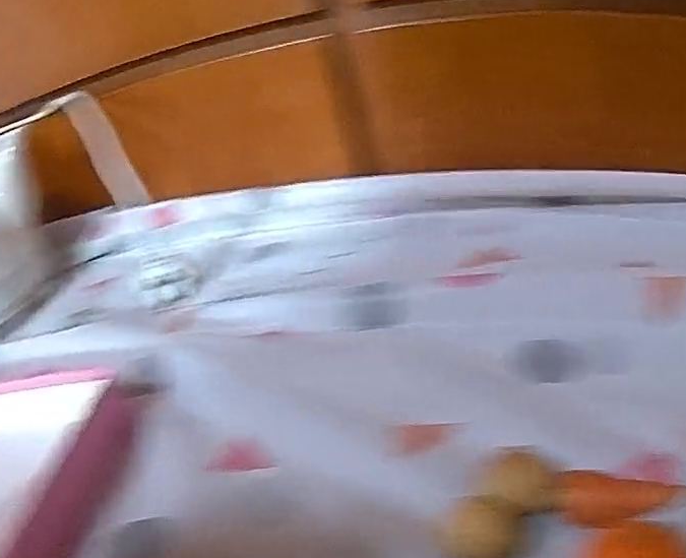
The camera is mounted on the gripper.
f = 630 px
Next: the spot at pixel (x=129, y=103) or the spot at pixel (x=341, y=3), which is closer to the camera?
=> spot at pixel (x=341, y=3)
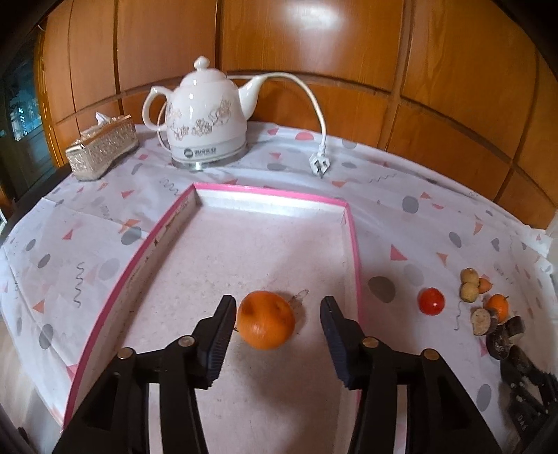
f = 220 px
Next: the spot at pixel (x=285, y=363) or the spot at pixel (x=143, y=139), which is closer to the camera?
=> spot at pixel (x=285, y=363)
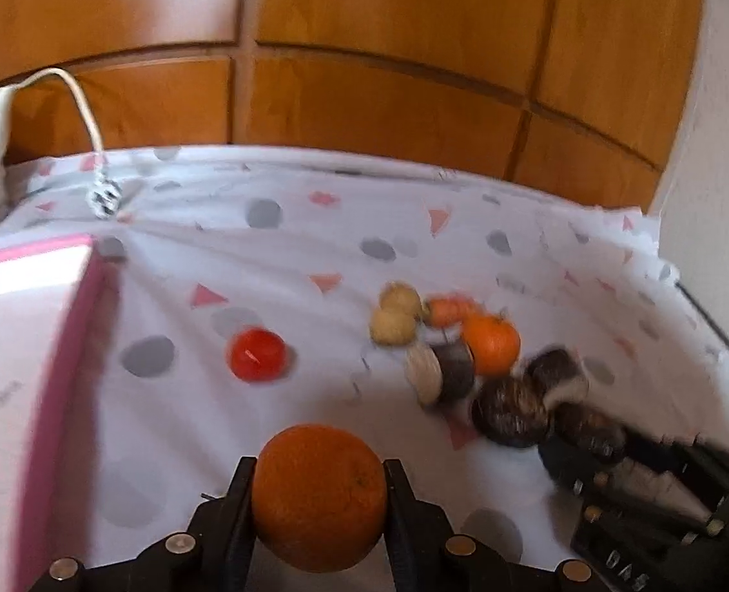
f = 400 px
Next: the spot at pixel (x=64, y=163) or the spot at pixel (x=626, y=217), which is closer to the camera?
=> spot at pixel (x=64, y=163)
